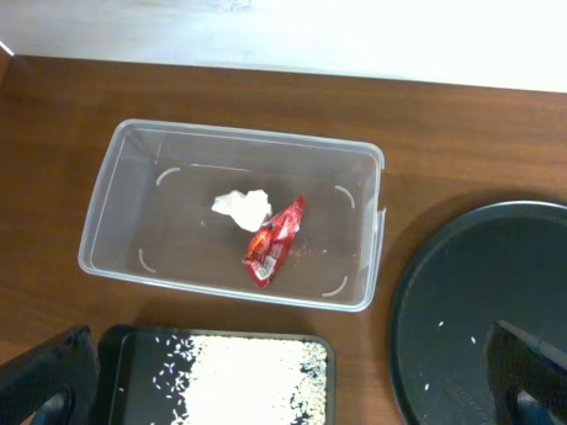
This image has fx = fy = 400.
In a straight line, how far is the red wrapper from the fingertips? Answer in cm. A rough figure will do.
Around 40cm.
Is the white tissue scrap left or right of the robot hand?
Left.
